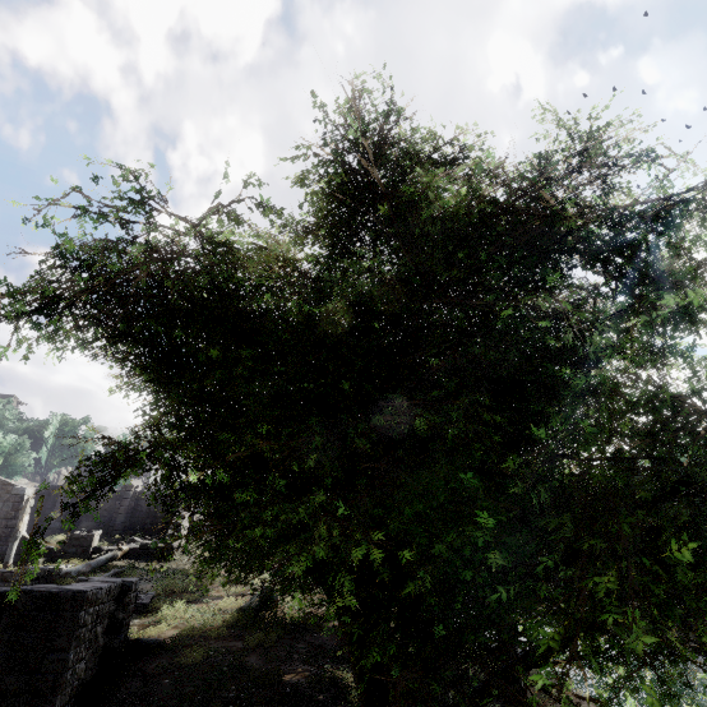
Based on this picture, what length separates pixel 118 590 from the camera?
11.9 m

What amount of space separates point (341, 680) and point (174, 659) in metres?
5.15

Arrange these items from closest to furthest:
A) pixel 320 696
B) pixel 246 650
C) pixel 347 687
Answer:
pixel 320 696
pixel 347 687
pixel 246 650

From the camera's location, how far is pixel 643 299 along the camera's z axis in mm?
2122

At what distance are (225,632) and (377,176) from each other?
16.5m

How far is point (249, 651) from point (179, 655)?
209 cm

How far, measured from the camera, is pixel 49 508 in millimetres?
33024

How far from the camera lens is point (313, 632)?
14521 mm

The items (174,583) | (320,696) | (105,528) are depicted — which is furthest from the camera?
(105,528)

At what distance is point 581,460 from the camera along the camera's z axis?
209cm

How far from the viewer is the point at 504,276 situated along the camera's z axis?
2.61 m

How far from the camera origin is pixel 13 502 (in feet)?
82.1

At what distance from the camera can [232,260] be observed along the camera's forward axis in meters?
3.24

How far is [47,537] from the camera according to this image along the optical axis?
29.4 metres

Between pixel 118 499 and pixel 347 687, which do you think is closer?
pixel 347 687

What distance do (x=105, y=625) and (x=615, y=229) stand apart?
47.2 feet

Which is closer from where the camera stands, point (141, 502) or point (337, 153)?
point (337, 153)

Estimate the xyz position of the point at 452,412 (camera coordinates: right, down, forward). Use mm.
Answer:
(675, 393, 2729)

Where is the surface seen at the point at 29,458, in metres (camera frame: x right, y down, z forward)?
(-41.18, 13.36, 52.84)

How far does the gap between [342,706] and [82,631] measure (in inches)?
234

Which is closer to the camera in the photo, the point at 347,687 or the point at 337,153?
the point at 337,153

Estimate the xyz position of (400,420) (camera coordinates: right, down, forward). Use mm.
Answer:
(343, 473, 2908)

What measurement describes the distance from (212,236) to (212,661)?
43.8 ft
